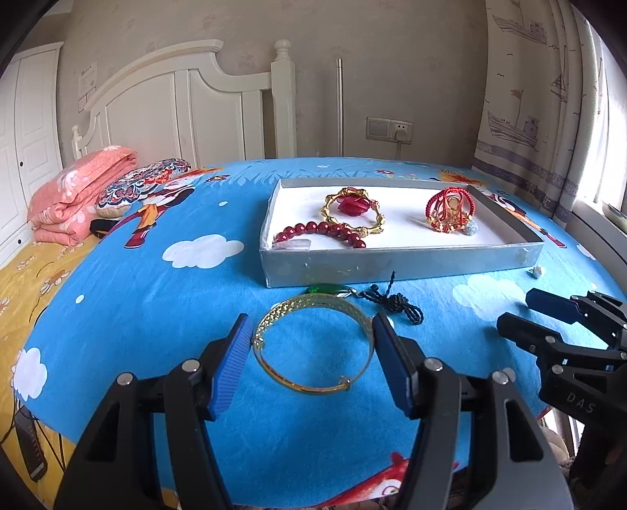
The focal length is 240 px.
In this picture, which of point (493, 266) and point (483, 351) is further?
point (493, 266)

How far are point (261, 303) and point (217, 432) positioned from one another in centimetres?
9.3

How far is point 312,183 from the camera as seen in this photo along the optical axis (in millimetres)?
303

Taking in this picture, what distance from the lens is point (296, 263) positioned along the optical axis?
164 mm

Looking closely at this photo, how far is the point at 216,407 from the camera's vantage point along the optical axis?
0.061 m

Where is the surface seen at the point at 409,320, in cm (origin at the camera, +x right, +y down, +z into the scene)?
(6.5, 4.1, 14.9)

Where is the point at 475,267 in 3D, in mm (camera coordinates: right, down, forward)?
(144, 8, 179)

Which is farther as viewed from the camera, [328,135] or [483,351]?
[328,135]

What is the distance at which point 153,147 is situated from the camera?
2.849 feet

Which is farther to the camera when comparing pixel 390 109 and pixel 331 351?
pixel 390 109

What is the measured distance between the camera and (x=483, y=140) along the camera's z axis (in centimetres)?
53.0

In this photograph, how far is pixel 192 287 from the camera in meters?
0.178

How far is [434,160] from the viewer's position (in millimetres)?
801

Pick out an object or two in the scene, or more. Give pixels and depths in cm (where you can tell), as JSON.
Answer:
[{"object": "gold bangle", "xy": [314, 345]}, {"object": "blue bedsheet", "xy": [157, 306], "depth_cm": 15.9}]

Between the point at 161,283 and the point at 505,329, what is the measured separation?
273 mm

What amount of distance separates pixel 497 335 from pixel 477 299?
1.49 inches

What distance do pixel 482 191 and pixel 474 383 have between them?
0.487m

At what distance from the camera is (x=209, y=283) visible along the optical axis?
0.597ft
